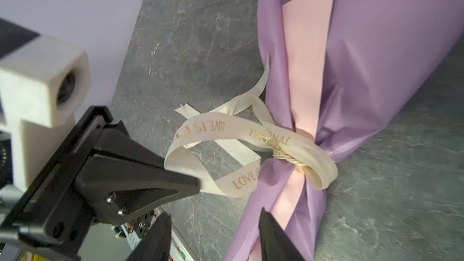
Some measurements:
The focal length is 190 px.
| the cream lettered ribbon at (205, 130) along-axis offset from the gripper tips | 0.08 m |
